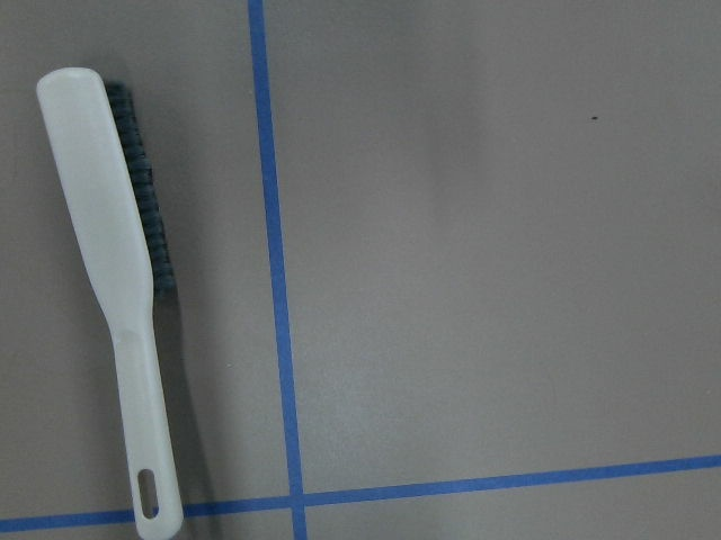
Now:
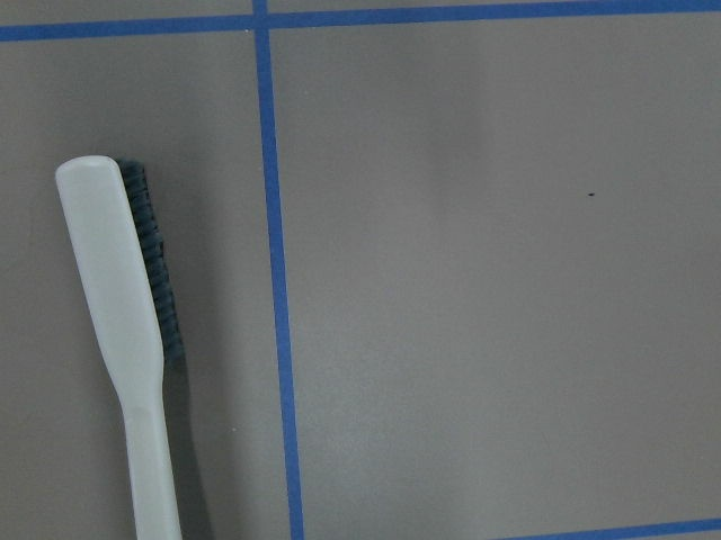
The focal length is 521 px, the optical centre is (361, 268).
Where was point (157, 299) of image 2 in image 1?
[145, 224]
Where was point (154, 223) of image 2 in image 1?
[142, 148]
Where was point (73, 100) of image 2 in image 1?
[56, 19]
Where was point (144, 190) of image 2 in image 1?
[131, 114]
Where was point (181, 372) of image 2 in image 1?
[173, 306]
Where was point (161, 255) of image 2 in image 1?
[150, 183]
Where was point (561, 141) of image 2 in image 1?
[563, 61]
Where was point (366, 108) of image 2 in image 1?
[361, 27]
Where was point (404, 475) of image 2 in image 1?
[404, 411]
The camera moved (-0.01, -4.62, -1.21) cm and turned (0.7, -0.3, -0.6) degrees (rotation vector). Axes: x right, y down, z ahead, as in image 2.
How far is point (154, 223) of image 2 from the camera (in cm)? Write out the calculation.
In image 1: (142, 148)
Lens distortion: small
Corrected for the turn = (142, 148) rotated by (-0.7, 0.3, 0.6) degrees = (147, 153)
Disparity in y = 153 - 223 = -70 px
Pixels from centre = 153 - 268 = -115 px
Depth = (focal length × move down - pixels from centre × move ahead) / disparity = (521 × (-4.62) - (-115) × (-1.21)) / (-70) = (-2407.02 - 139.15) / (-70) = -2546.17 / (-70) = 36.4 cm
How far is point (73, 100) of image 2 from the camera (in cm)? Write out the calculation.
In image 1: (56, 19)
Lens distortion: small
Corrected for the turn = (56, 19) rotated by (-0.7, 0.3, 0.6) degrees = (64, 24)
Disparity in y = 24 - 100 = -76 px
Pixels from centre = 24 - 268 = -244 px
Depth = (focal length × move down - pixels from centre × move ahead) / disparity = (521 × (-4.62) - (-244) × (-1.21)) / (-76) = (-2407.02 - 295.24) / (-76) = -2702.26 / (-76) = 35.6 cm
